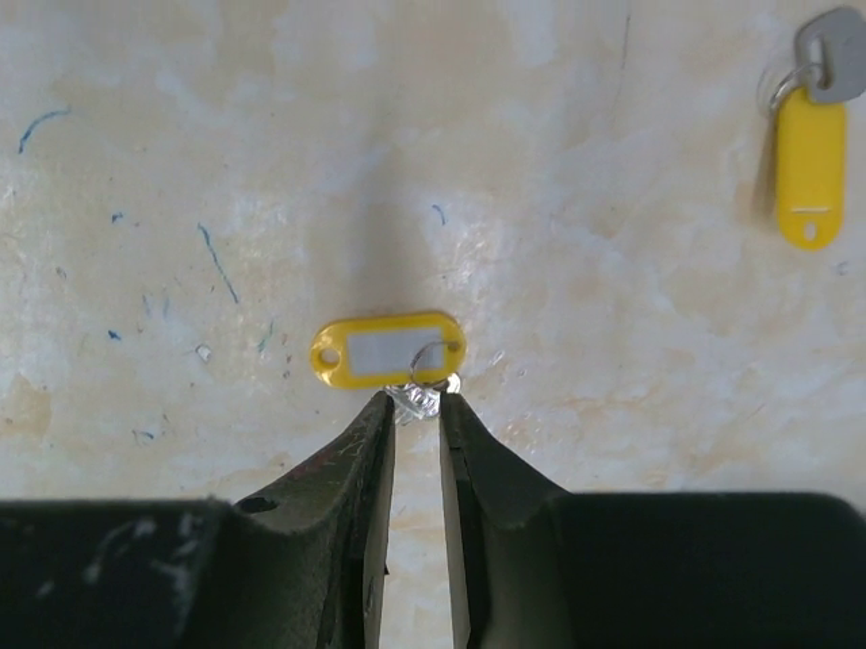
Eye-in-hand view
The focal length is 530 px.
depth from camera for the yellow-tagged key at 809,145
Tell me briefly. Roughly 15.6 cm.
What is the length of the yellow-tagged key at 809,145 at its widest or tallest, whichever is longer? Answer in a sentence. My estimate is 4.3 cm.
